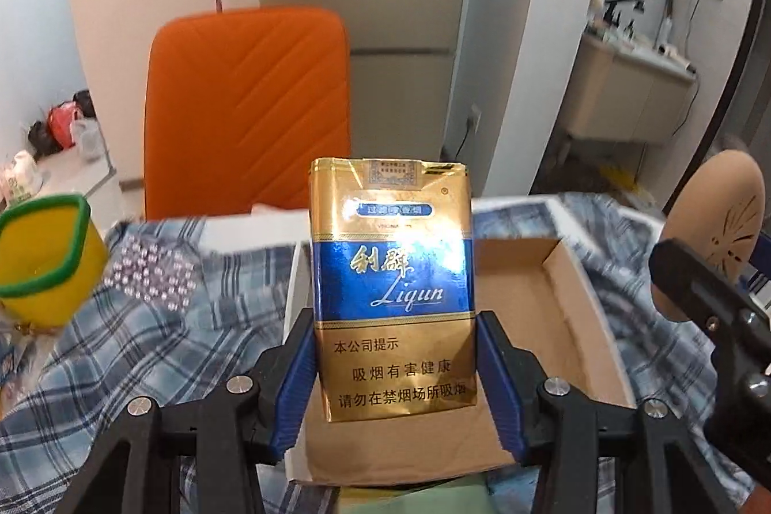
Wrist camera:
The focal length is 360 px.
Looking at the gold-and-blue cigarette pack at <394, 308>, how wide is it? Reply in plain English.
The real width of the gold-and-blue cigarette pack at <394, 308> is roughly 50mm.
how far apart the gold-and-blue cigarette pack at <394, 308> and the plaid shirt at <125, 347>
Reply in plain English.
The real-world distance between the gold-and-blue cigarette pack at <394, 308> and the plaid shirt at <125, 347> is approximately 233mm.
